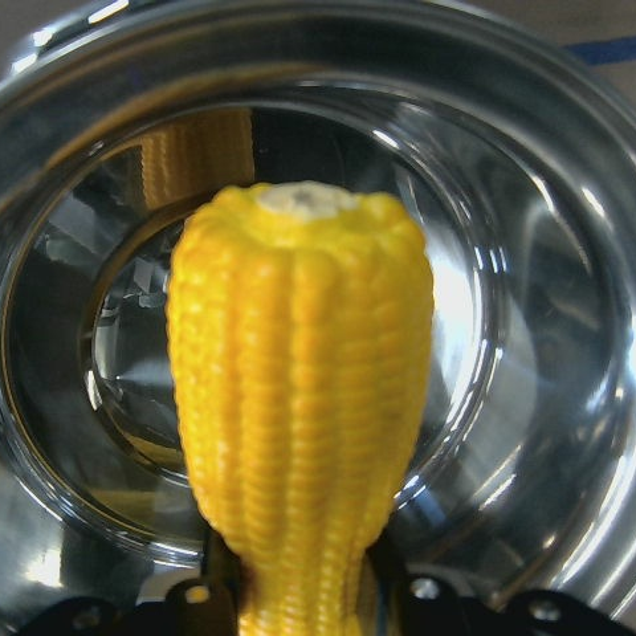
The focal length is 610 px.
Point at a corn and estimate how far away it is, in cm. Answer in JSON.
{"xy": [300, 310], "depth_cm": 10.2}
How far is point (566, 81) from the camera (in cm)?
13.8
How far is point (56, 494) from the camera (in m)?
0.224
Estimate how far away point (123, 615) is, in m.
0.113
